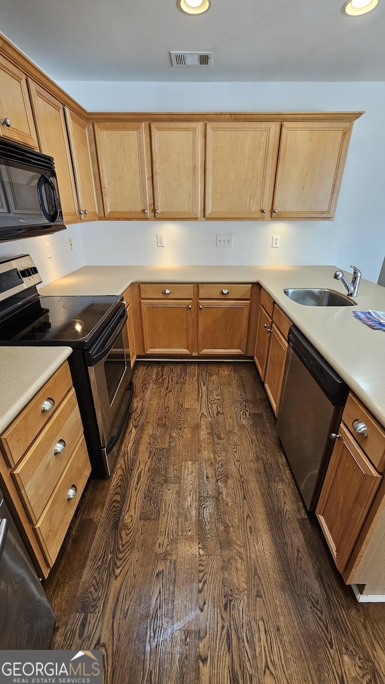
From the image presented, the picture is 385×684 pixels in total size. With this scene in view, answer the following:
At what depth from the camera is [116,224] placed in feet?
9.42

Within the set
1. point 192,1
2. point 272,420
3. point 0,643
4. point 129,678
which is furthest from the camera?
point 272,420

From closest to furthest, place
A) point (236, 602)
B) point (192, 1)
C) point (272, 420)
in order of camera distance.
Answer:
1. point (236, 602)
2. point (192, 1)
3. point (272, 420)

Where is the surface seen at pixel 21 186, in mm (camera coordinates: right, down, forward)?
(-774, -705, 1353)

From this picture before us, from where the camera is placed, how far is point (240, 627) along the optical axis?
1.15 meters

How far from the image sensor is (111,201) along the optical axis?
2.55 m

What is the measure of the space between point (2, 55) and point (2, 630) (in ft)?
6.90

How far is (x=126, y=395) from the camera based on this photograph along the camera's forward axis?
2176 millimetres

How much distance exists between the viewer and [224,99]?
2.51 meters

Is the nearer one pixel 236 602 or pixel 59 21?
pixel 236 602

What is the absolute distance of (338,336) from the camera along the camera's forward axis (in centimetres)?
140

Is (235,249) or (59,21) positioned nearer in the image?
(59,21)

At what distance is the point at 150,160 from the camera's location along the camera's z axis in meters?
2.42

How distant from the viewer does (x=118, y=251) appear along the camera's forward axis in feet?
9.73

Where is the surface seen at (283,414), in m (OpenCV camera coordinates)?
(0.56, 0.45, 1.84)

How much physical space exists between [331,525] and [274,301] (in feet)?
4.52

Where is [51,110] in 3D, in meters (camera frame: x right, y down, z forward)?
(-0.85, -1.40, 1.81)

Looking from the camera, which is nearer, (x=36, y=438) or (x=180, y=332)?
(x=36, y=438)

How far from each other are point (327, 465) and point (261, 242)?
7.20 ft

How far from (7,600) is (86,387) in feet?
2.71

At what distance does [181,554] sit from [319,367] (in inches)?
42.0

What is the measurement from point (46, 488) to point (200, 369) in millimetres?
1859

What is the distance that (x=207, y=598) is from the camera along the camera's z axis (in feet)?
4.04
